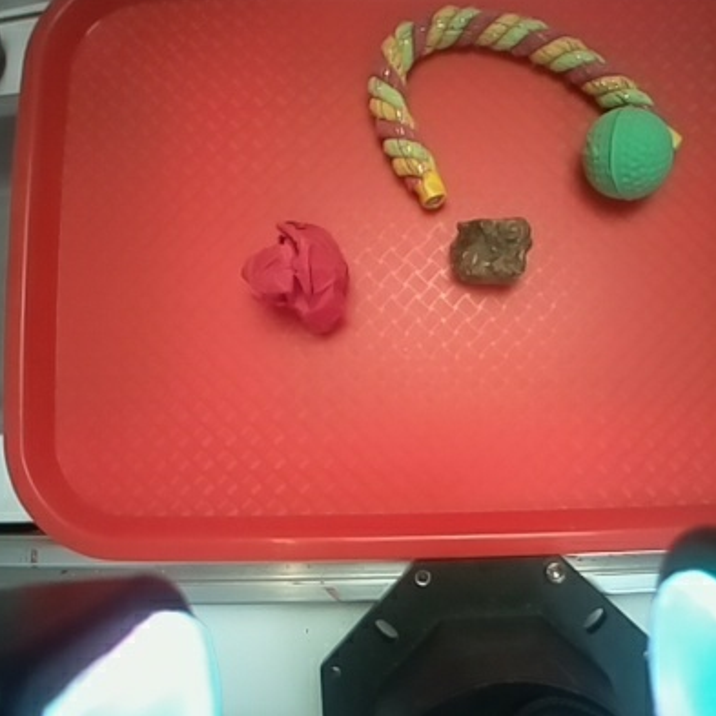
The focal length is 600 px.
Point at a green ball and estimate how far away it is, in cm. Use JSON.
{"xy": [625, 152], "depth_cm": 26.3}
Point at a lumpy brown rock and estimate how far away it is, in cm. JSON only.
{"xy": [489, 252], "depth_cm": 27.2}
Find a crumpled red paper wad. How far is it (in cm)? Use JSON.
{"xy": [297, 277], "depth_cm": 25.6}
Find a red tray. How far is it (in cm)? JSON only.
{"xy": [436, 507], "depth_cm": 28.2}
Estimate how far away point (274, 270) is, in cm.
25.4
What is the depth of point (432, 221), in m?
0.291
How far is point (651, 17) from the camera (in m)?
0.303
